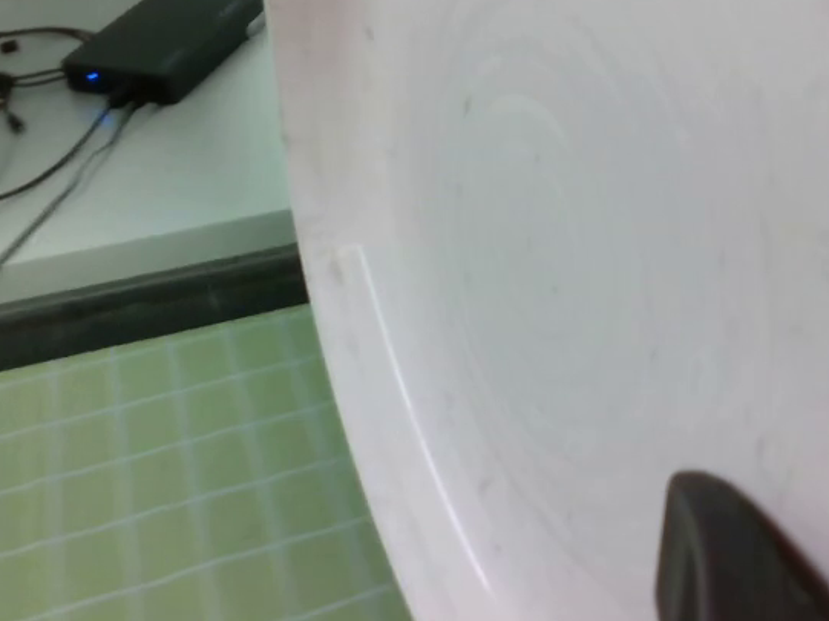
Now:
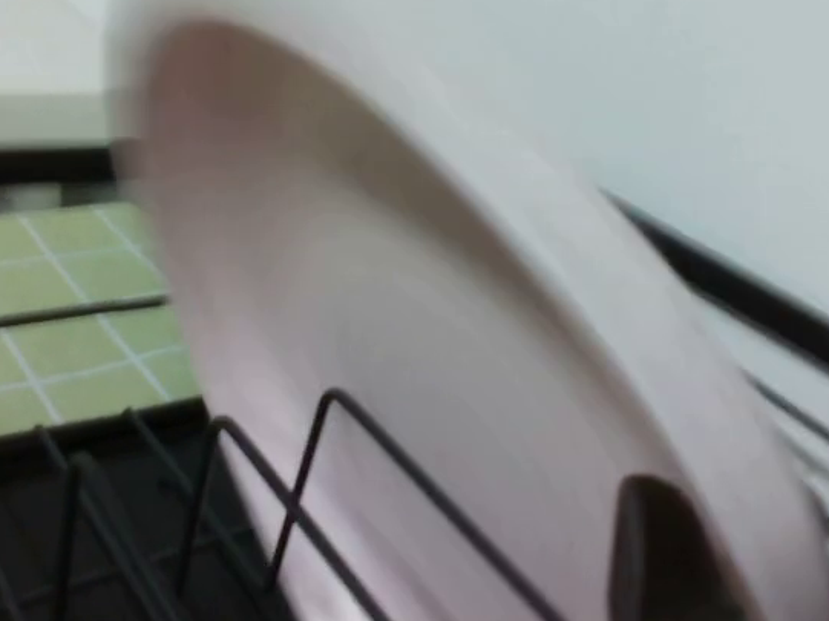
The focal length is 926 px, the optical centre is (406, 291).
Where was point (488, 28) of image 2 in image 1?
out of view
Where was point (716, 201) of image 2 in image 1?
out of view
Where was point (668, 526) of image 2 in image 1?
on the gripper
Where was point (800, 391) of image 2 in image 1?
out of view
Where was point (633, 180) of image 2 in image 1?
out of view
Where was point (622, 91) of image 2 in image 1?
out of view
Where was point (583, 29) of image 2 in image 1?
out of view
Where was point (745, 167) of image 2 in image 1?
out of view
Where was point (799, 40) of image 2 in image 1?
out of view
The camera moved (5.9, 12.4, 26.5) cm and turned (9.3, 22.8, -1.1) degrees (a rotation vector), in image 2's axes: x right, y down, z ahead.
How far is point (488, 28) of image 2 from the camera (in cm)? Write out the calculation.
Same point in image 1: out of view, so can't triangulate
Depth by eye ≈ 35.2 cm
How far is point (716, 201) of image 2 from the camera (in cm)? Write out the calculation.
Same point in image 1: out of view, so can't triangulate
Depth by eye ≈ 28.6 cm
